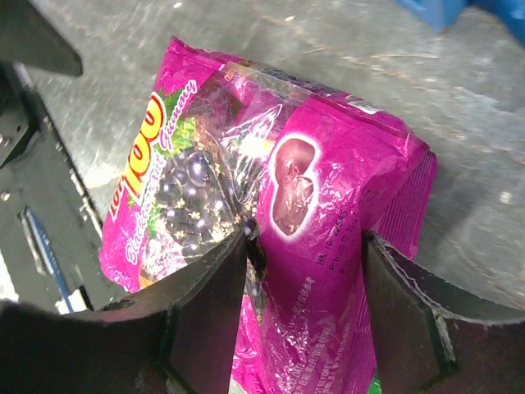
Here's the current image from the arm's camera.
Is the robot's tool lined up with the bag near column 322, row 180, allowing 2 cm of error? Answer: No.
